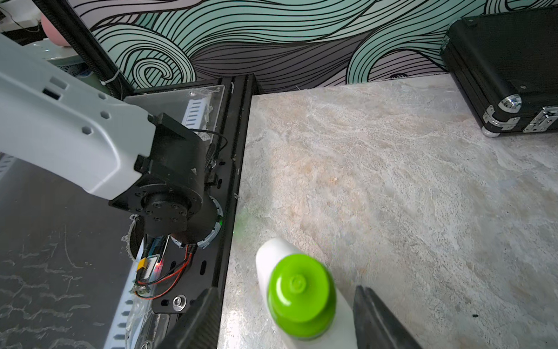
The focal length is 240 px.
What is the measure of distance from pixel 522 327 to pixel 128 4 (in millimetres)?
671

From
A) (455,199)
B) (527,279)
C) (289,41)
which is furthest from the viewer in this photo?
(289,41)

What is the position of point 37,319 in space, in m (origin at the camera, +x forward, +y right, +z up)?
(0.300, -0.297, -0.166)

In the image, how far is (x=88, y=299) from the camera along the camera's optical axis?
11.92 inches

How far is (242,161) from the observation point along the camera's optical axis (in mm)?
387

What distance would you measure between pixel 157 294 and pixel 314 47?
1.462ft

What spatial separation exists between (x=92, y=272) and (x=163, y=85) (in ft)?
1.233

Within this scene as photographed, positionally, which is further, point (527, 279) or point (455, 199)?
point (455, 199)

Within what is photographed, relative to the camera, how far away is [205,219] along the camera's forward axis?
29.0 cm

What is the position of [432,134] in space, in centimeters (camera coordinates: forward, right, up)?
(35.6, 23.5, 5.7)

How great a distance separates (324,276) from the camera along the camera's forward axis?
0.305 feet

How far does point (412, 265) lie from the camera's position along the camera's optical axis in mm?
268

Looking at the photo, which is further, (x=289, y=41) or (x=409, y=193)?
(x=289, y=41)

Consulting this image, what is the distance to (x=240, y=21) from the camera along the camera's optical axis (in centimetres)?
41.8

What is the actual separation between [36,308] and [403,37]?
0.669 meters

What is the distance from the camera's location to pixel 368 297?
89 millimetres

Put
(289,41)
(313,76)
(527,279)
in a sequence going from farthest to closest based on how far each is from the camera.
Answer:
(313,76)
(289,41)
(527,279)

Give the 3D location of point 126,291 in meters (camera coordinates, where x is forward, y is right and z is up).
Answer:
(0.302, -0.190, -0.136)

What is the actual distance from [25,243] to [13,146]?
1.022 feet

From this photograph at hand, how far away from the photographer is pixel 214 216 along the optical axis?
1.013ft

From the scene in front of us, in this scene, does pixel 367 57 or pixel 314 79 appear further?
pixel 314 79

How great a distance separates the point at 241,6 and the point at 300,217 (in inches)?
13.68

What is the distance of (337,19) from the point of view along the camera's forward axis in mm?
405
